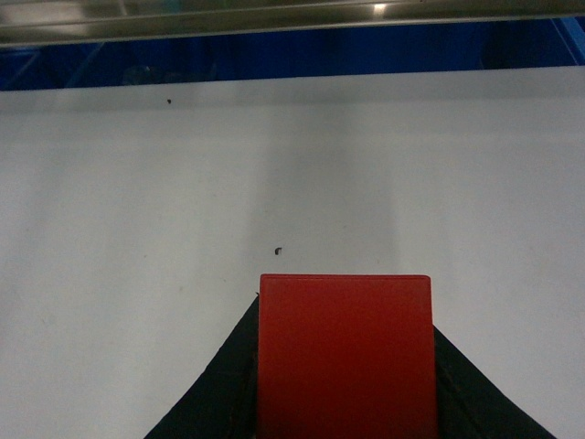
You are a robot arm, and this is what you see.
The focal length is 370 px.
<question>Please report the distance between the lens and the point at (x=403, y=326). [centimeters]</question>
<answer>7.1 cm</answer>
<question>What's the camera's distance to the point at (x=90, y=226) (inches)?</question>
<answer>12.1 in</answer>
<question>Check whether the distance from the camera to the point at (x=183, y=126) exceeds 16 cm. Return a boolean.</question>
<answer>True</answer>
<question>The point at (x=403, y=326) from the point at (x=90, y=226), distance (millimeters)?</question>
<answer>310 mm</answer>
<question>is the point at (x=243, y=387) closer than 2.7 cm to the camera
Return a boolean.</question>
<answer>False</answer>
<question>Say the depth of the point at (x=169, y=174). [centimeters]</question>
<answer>32.4 cm</answer>
